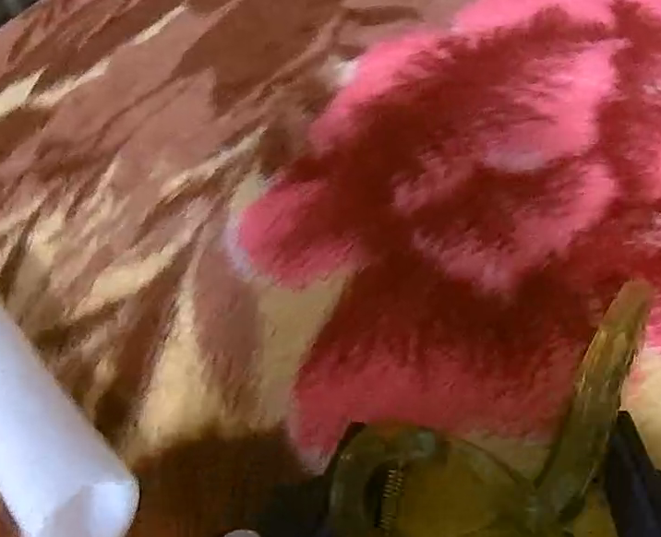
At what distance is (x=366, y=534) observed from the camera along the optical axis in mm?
95

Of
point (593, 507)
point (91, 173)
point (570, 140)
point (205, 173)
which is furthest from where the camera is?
point (91, 173)

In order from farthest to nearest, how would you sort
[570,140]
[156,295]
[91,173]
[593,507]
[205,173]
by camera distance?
1. [91,173]
2. [205,173]
3. [156,295]
4. [570,140]
5. [593,507]

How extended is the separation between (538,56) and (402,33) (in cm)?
5.5

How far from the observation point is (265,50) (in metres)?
0.224

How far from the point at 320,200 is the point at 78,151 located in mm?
142

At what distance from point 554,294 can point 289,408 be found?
0.224 ft

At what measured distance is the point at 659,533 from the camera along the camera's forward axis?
0.069 metres

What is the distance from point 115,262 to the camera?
18.5cm

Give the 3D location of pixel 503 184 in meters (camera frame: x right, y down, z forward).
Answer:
(0.045, -0.022, 0.144)

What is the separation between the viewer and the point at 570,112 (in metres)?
0.149

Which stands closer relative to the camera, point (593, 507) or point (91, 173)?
point (593, 507)

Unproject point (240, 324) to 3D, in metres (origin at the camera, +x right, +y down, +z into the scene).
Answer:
(-0.024, 0.014, 0.150)

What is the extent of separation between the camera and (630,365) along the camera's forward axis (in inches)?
4.13

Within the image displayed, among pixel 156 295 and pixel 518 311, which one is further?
pixel 156 295

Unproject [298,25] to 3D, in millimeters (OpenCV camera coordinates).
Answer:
(-18, -102, 227)

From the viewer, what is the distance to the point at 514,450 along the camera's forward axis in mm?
110

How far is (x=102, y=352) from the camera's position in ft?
0.538

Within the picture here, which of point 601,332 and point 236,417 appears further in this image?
point 236,417

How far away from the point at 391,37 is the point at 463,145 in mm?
68

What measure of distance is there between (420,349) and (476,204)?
0.042 metres

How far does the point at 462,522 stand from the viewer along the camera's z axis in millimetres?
105

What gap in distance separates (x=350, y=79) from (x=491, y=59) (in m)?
0.049
